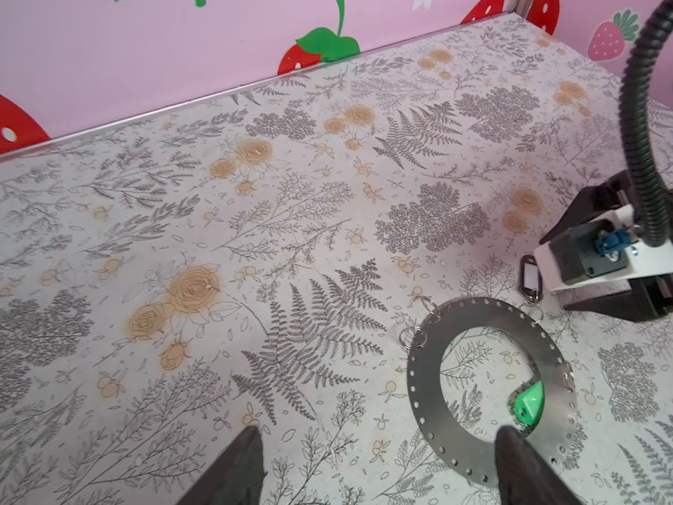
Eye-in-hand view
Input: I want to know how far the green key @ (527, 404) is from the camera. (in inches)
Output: 10.3
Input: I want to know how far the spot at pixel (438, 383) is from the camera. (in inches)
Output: 10.9
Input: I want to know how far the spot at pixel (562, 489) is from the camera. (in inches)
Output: 2.6
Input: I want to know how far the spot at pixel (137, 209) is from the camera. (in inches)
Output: 14.6
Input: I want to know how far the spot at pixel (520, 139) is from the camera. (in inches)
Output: 17.5
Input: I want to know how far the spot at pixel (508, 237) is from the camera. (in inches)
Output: 14.0
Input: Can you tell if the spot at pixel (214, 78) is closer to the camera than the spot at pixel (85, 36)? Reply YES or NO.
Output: NO.
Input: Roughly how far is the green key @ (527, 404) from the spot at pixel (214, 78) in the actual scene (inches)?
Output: 20.3
